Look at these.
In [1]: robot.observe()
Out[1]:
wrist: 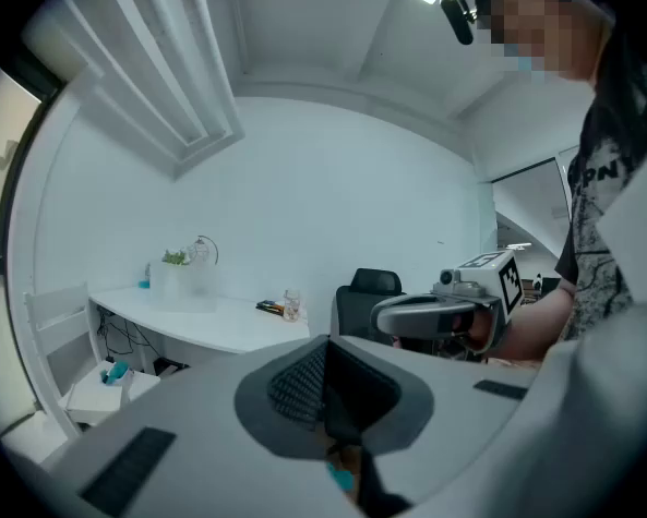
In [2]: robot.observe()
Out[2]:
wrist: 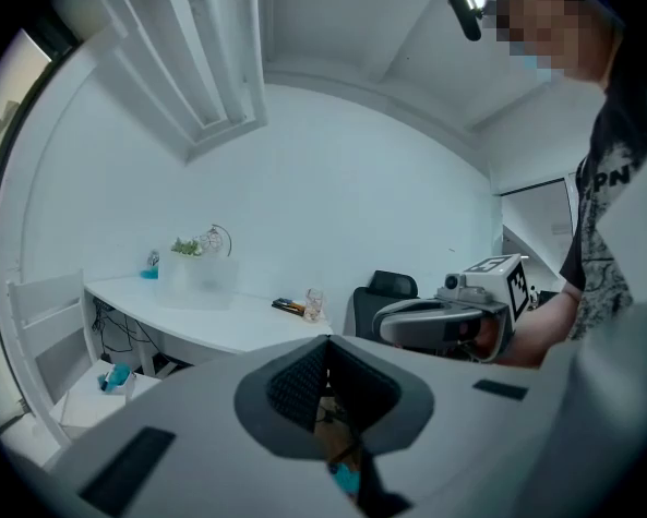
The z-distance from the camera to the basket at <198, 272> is seventy-seven centimetres.
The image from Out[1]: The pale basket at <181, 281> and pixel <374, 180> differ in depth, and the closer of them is the pale basket at <181, 281>.
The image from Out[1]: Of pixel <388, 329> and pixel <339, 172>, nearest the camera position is pixel <388, 329>.
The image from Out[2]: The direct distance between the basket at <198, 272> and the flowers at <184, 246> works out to sixteen centimetres.
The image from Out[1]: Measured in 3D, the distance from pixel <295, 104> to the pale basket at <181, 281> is one hundred sixty-two centimetres.
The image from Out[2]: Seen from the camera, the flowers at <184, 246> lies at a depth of sixty-seven centimetres.
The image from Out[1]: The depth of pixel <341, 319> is one hundred three centimetres.
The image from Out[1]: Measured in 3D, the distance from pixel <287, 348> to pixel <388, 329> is ten centimetres.
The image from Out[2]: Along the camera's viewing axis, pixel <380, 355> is eight centimetres out.
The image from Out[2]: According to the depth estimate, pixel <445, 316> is twelve centimetres from the camera.
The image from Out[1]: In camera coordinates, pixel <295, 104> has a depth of one hundred ten centimetres.
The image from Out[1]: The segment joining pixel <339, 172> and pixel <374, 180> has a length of thirty centimetres.
